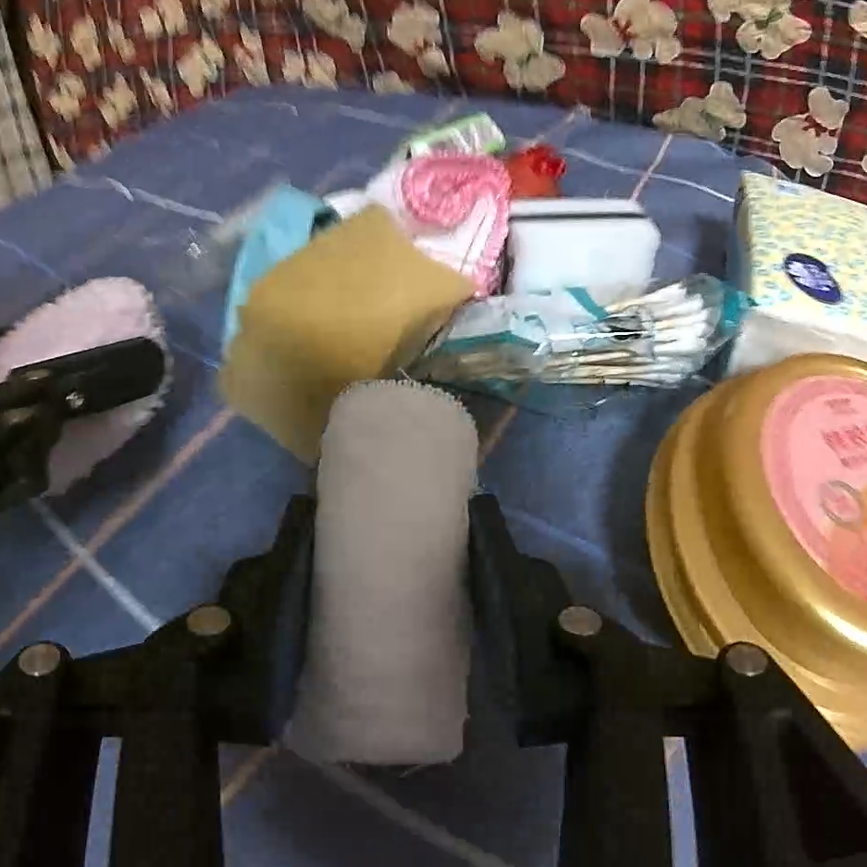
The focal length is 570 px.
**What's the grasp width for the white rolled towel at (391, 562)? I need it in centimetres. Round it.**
3 cm

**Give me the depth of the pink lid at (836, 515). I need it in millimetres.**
95 mm

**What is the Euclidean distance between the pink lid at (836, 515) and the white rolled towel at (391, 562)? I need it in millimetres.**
100 mm

